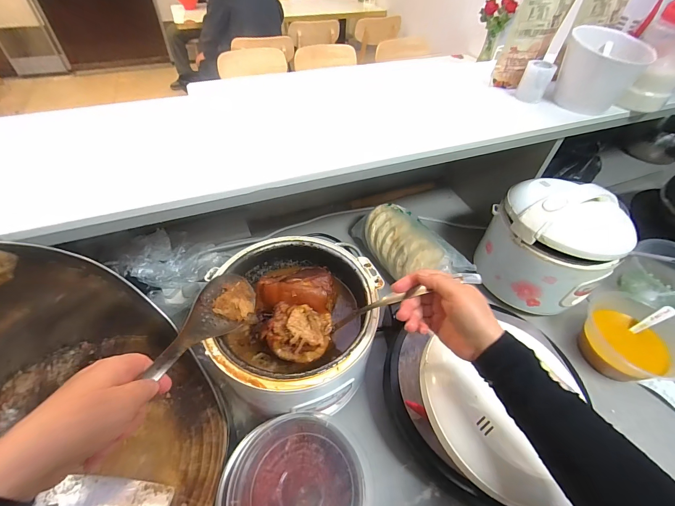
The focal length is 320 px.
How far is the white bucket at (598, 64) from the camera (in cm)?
62.1
